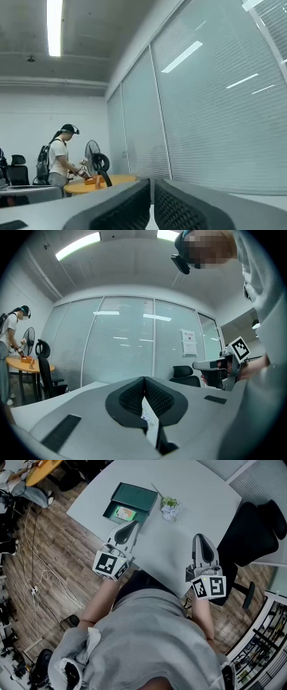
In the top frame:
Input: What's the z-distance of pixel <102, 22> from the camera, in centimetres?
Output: Somewhere near 267.2 cm.
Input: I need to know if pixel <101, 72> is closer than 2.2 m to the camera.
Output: Nope.
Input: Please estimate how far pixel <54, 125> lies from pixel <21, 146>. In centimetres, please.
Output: Around 96.7 cm, point to point.
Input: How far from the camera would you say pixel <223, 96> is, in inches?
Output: Pixel <223, 96> sits about 34.9 in away.
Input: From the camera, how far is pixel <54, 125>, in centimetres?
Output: Pixel <54, 125> sits about 327.2 cm away.
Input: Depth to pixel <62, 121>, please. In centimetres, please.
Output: Roughly 337.0 cm from the viewpoint.
